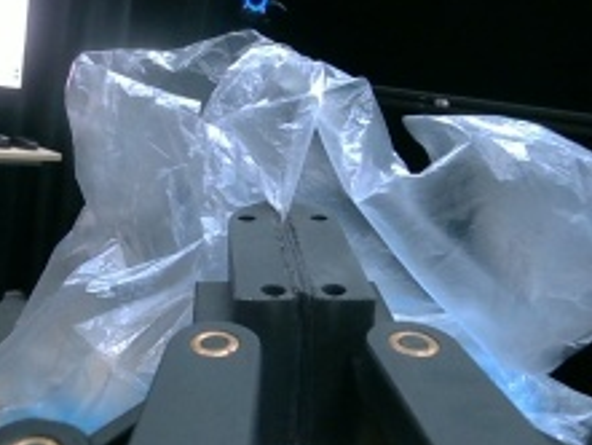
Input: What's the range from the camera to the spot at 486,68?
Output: It's roughly 1241 millimeters from the lens.
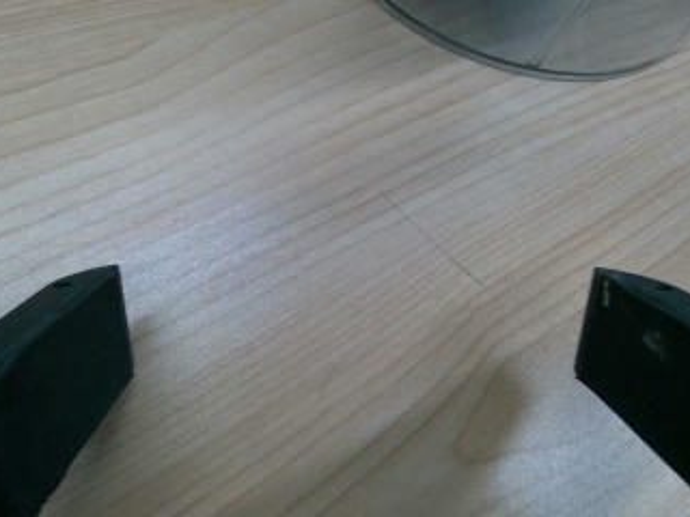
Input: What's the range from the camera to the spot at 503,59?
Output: It's roughly 147 millimeters from the lens.
